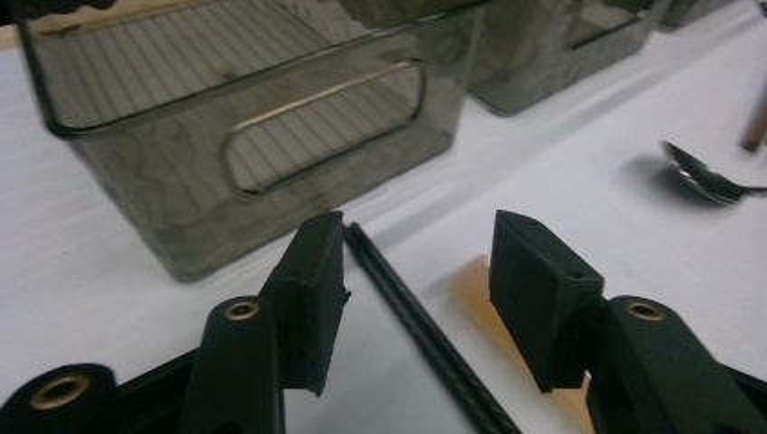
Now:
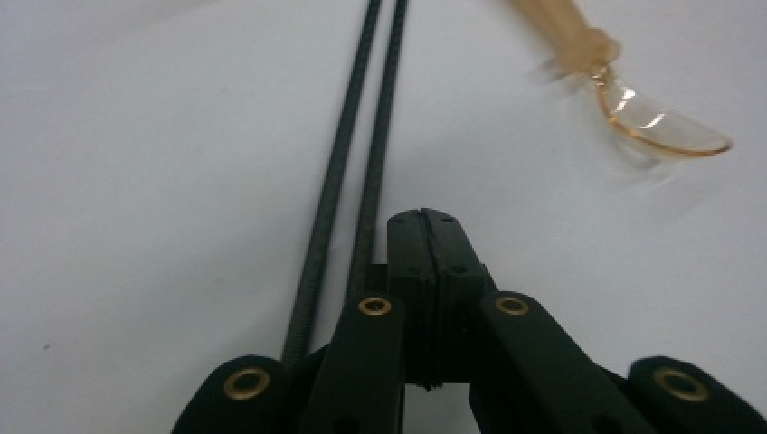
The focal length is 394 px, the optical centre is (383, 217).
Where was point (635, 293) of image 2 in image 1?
out of view
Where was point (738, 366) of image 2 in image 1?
out of view
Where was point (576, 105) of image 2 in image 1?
out of view
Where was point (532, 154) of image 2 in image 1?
out of view
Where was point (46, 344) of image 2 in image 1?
out of view
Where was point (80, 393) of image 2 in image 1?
out of view
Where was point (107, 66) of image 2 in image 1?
out of view
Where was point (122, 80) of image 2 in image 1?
out of view
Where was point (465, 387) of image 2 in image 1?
on the gripper
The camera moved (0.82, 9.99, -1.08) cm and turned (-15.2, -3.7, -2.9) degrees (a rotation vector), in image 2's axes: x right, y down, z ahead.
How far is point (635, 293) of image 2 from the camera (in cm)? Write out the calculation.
Same point in image 1: out of view, so can't triangulate
Estimated depth ≈ 11.6 cm
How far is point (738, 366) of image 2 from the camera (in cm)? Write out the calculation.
Same point in image 1: out of view, so can't triangulate
Estimated depth ≈ 10.8 cm
